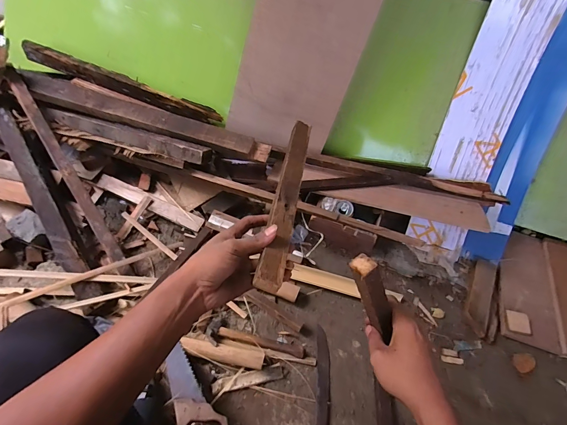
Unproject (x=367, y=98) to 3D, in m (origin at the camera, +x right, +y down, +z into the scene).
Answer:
(0.266, -0.361, 1.023)

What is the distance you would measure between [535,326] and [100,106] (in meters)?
1.404

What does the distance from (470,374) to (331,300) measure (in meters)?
0.396

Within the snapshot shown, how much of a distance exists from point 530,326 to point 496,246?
0.235 meters

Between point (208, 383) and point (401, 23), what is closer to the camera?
point (208, 383)

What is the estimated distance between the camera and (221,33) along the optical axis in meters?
1.086

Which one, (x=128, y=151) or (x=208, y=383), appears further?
(x=128, y=151)

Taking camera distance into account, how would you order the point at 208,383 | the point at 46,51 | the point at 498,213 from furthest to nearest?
1. the point at 46,51
2. the point at 498,213
3. the point at 208,383

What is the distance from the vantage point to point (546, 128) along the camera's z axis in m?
0.907

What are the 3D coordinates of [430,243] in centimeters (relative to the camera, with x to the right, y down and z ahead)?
(46.3, 9.7, 102.1)

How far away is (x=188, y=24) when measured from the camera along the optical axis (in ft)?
3.616

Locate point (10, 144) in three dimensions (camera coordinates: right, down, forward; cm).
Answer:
(-81.5, -20.4, 96.7)

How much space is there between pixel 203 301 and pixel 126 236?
0.715 metres

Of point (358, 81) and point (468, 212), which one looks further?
point (358, 81)

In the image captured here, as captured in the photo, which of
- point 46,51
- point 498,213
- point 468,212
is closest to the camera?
point 468,212

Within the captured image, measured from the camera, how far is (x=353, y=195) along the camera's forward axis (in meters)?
0.948

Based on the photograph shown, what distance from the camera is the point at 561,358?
2.859 ft

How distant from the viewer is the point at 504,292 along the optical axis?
95.9cm

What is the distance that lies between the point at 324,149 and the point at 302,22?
1.227 ft

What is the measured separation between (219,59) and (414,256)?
921mm

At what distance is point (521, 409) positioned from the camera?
81.7cm

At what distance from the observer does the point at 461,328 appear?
0.903m

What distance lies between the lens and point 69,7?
1147 mm
